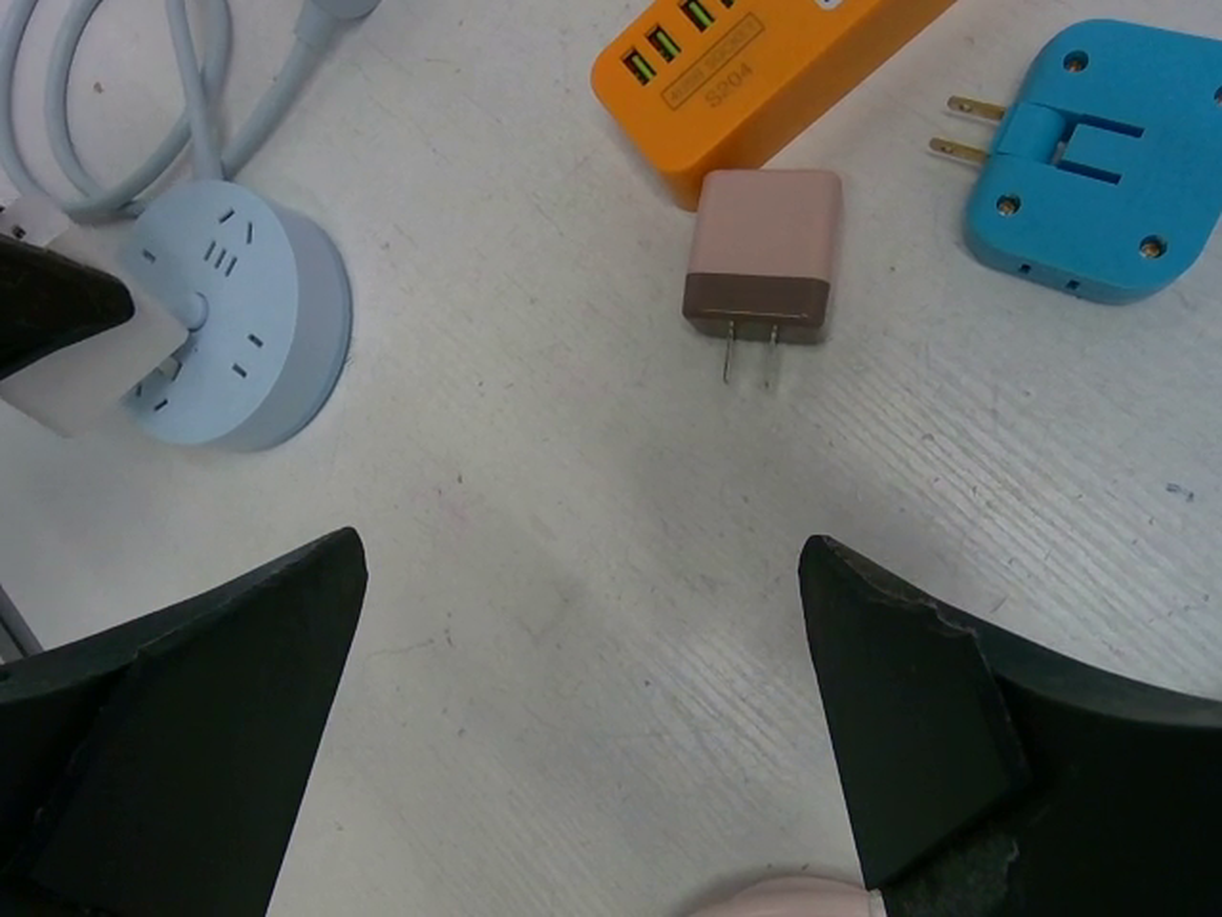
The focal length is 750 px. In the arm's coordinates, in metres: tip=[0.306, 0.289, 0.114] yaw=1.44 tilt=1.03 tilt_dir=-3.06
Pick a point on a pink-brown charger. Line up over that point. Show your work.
Pink-brown charger: pixel (764, 251)
Where the gripper would land: (693, 551)
Offset right in the picture ≈ 0.028 m
Offset up in the picture ≈ 0.083 m
Picture right, in the arm's axes = (cos(yaw), sin(yaw)) = (cos(1.44), sin(1.44)) = (0.130, 0.991)
Picture up, in the arm's axes = (-sin(yaw), cos(yaw)) = (-0.991, 0.130)
Move = offset right · picture right + offset up · picture up = 0.028 · (0.130, 0.991) + 0.083 · (-0.991, 0.130) = (-0.079, 0.039) m
Target = tip + move = (0.306, 0.289) + (-0.079, 0.039) = (0.227, 0.328) m
Distance to move = √((-0.079)² + 0.039²) = 0.088 m
Lined up before moving (within 0.02 m)? 0.088 ≥ 0.02, so no
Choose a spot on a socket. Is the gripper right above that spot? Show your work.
Socket: pixel (239, 316)
Where the gripper would land: (693, 551)
Offset right in the picture ≈ -0.160 m
Offset up in the picture ≈ 0.084 m
Picture right, in the arm's axes = (cos(yaw), sin(yaw)) = (cos(1.44), sin(1.44)) = (0.130, 0.991)
Picture up, in the arm's axes = (-sin(yaw), cos(yaw)) = (-0.991, 0.130)
Move = offset right · picture right + offset up · picture up = -0.160 · (0.130, 0.991) + 0.084 · (-0.991, 0.130) = (-0.104, -0.148) m
Target = tip + move = (0.306, 0.289) + (-0.104, -0.148) = (0.202, 0.141) m
Distance to move = √((-0.104)² + (-0.148)²) = 0.181 m
Lined up (within 0.02 m)? 0.181 ≥ 0.02, so no
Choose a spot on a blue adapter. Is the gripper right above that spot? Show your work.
Blue adapter: pixel (1098, 161)
Where the gripper would land: (693, 551)
Offset right in the picture ≈ 0.113 m
Offset up in the picture ≈ 0.101 m
Picture right, in the arm's axes = (cos(yaw), sin(yaw)) = (cos(1.44), sin(1.44)) = (0.130, 0.991)
Picture up, in the arm's axes = (-sin(yaw), cos(yaw)) = (-0.991, 0.130)
Move = offset right · picture right + offset up · picture up = 0.113 · (0.130, 0.991) + 0.101 · (-0.991, 0.130) = (-0.085, 0.125) m
Target = tip + move = (0.306, 0.289) + (-0.085, 0.125) = (0.221, 0.414) m
Distance to move = √((-0.085)² + 0.125²) = 0.151 m
Lined up (within 0.02 m)? 0.151 ≥ 0.02, so no
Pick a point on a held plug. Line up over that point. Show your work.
Held plug: pixel (77, 373)
Where the gripper would land: (693, 551)
Offset right in the picture ≈ -0.188 m
Offset up in the picture ≈ 0.056 m
Picture right, in the arm's axes = (cos(yaw), sin(yaw)) = (cos(1.44), sin(1.44)) = (0.130, 0.991)
Picture up, in the arm's axes = (-sin(yaw), cos(yaw)) = (-0.991, 0.130)
Move = offset right · picture right + offset up · picture up = -0.188 · (0.130, 0.991) + 0.056 · (-0.991, 0.130) = (-0.080, -0.179) m
Target = tip + move = (0.306, 0.289) + (-0.080, -0.179) = (0.226, 0.110) m
Distance to move = √((-0.080)² + (-0.179)²) = 0.196 m
Lined up before moving (within 0.02 m)? 0.196 ≥ 0.02, so no
